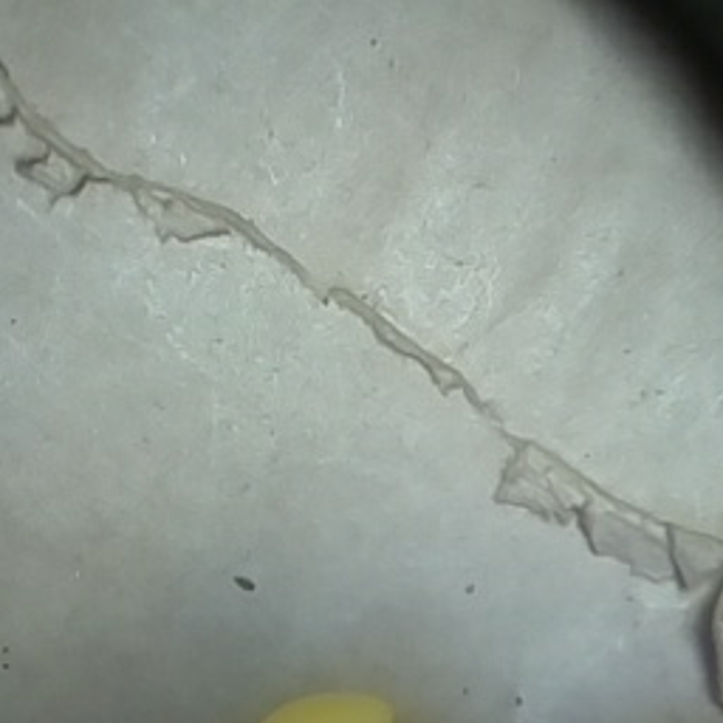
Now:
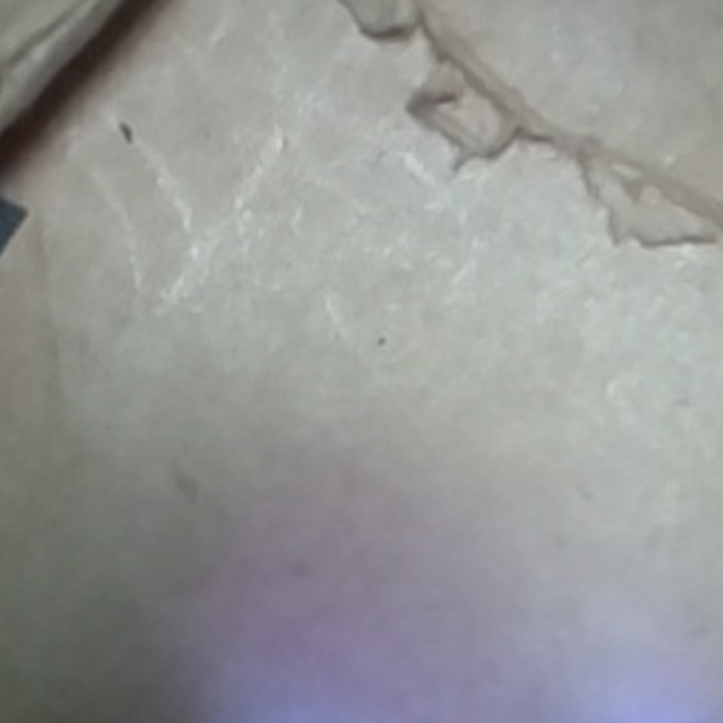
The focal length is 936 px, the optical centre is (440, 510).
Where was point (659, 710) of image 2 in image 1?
[222, 539]
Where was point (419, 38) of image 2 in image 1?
[18, 122]
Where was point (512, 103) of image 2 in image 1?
[80, 158]
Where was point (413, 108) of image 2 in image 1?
[18, 168]
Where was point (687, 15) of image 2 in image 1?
[196, 88]
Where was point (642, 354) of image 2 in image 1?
[186, 311]
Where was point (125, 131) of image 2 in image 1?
out of view
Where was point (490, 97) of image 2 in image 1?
[65, 156]
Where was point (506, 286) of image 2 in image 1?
[92, 277]
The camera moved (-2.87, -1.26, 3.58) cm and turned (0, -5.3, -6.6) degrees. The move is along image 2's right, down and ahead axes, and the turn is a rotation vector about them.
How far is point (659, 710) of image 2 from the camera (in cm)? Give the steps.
Match in image 1: (222, 539)
Lens distortion: small
Corrected for the turn = (222, 539) rotated by (0, 5.3, 6.6) degrees = (310, 519)
Parallax in x = 310 - 659 = -349 px
Pixels from centre = 310 - 440 = -130 px
Depth = (focal length × move right - pixels from centre × move ahead) / parallax = (936 × (-2.87) - (-130) × 3.58) / (-349) = (-2686.32 - (-465.4)) / (-349) = -2220.92 / (-349) = 6.4 cm
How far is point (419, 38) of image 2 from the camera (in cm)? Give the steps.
Match in image 1: (18, 122)
Lens distortion: too large to triangulate
Estimated depth ≈ 6.3 cm
